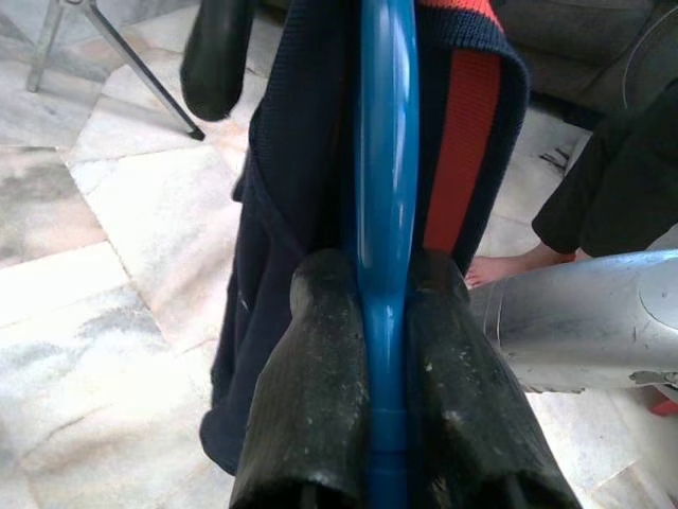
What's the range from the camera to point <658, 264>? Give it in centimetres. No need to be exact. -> About 25 centimeters.
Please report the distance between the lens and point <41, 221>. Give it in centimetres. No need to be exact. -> About 86 centimeters.
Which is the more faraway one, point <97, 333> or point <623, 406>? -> Point <623, 406>.
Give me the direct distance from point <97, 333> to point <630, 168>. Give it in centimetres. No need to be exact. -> About 95 centimeters.
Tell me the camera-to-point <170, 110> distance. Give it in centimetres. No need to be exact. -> About 99 centimeters.
